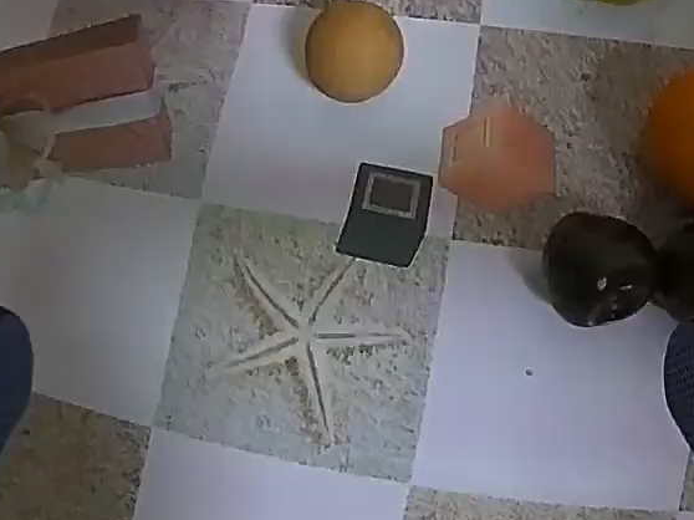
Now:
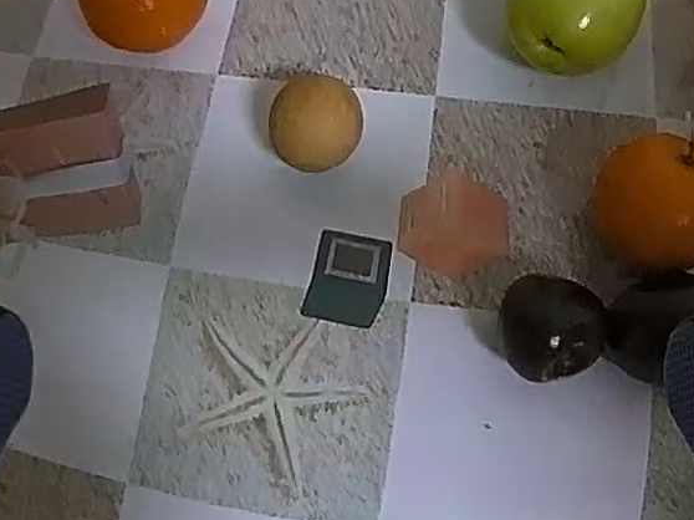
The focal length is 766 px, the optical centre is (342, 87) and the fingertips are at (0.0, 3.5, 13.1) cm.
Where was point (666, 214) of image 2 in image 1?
out of view
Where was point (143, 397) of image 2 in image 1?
[171, 337]
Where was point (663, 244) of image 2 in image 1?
out of view
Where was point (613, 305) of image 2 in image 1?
[664, 246]
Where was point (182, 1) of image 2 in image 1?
out of view
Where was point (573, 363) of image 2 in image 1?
[621, 307]
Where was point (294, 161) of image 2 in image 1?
[331, 90]
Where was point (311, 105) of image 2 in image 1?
[349, 32]
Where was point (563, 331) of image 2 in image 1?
[611, 273]
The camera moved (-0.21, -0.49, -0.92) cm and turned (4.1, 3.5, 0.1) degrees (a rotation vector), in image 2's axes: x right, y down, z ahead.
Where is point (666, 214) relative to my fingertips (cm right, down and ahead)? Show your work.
In image 1: out of view, so can't triangulate
Estimated depth ≈ 17.0 cm
Right of the camera ≈ 7.8 cm
Down from the camera ≈ 3.0 cm
From the fingertips = (right, down, depth) - fingertips = (7.8, 3.0, 17.0) - (0.0, 3.5, 13.1) = (7.8, -0.5, 3.9) cm
Between the fingers? no
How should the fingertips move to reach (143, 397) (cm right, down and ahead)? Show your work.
In image 1: (171, 337)
Lens distortion: too large to triangulate
Estimated depth ≈ 18.8 cm
Right of the camera ≈ -5.3 cm
Down from the camera ≈ 8.3 cm
From the fingertips = (right, down, depth) - fingertips = (-5.3, 8.3, 18.8) - (0.0, 3.5, 13.1) = (-5.3, 4.8, 5.7) cm
Between the fingers? no
